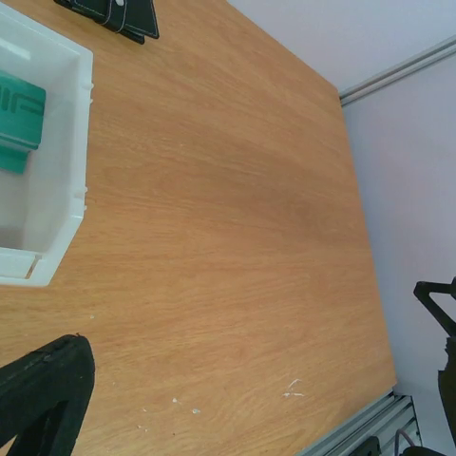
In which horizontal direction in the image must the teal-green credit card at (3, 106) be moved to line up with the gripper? right
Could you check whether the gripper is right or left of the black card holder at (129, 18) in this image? right
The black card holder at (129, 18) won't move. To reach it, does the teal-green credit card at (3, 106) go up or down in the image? up
